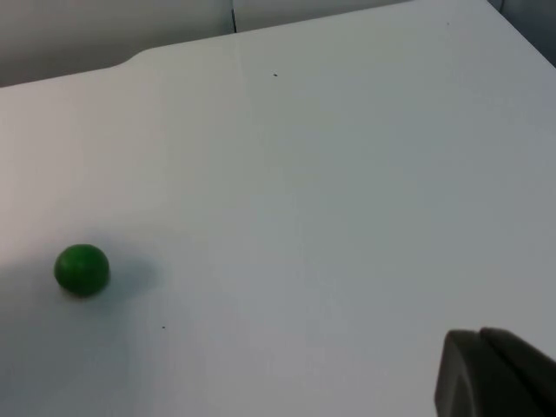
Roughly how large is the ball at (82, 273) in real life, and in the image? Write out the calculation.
Actual size ≈ 4.8 cm
Endpoints: (82, 244), (82, 298)
Size in the image = 298 − 244 = 54 px
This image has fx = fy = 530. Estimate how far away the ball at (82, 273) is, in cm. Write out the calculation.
Depth = focal length × actual size ÷ size in the image = 530 × 4.8 ÷ 54 = 47.1 cm
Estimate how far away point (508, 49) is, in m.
0.668
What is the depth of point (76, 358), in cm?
43.2
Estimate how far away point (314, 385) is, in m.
0.402
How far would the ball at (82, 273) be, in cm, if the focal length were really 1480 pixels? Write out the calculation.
Depth = focal length × actual size ÷ size in the image = 1480 × 4.8 ÷ 54 = 131.6 cm
